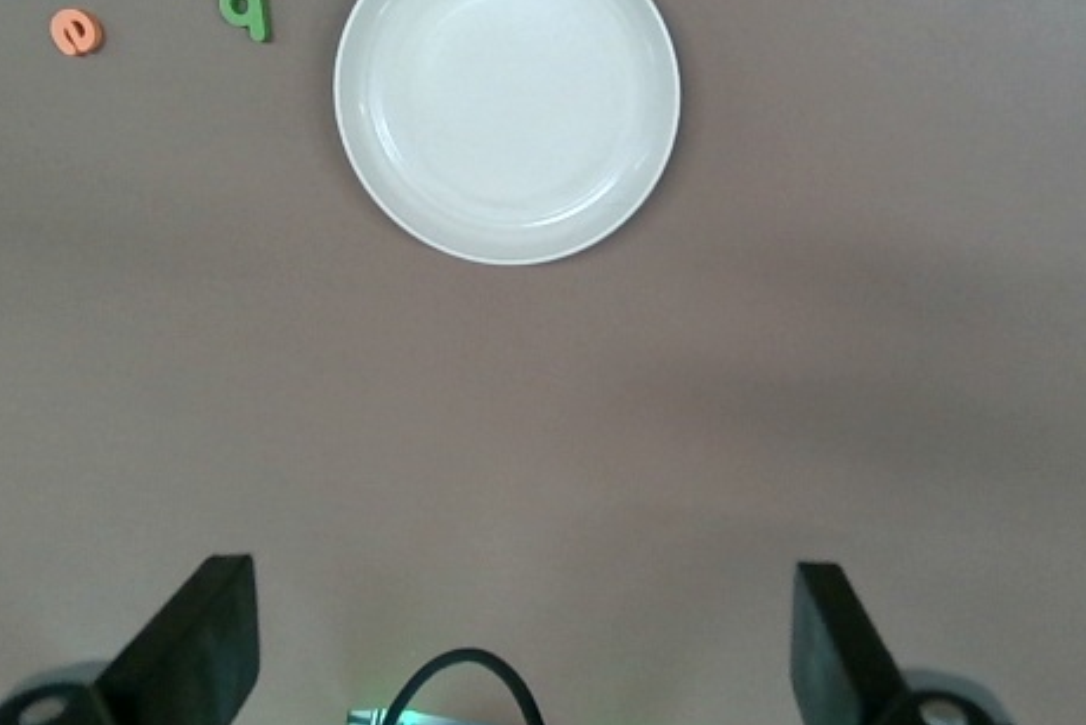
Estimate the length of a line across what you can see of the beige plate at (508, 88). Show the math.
Actual size ≈ 20.1 cm
Edges: (334, 93), (681, 93)
Size in the image = 681 - 334 = 347 px
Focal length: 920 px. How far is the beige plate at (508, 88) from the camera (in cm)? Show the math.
Depth = focal length × actual size / size in the image = 920 × 20.1 / 347 = 53.3 cm
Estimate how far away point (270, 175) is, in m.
0.565
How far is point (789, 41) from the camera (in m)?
0.545
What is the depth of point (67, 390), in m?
0.606
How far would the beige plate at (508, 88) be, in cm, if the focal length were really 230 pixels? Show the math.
Depth = focal length × actual size / size in the image = 230 × 20.1 / 347 = 13.3 cm
